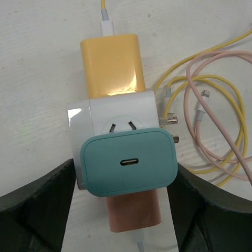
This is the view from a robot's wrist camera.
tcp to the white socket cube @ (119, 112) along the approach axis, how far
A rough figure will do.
14 mm
